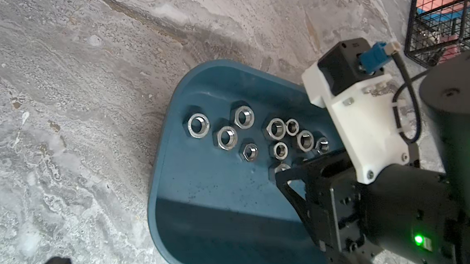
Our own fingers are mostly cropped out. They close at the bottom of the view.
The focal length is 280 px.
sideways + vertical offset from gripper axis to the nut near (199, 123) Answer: 5 millimeters to the left / 58 millimeters down
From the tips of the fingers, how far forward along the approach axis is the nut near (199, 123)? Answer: about 187 millimeters
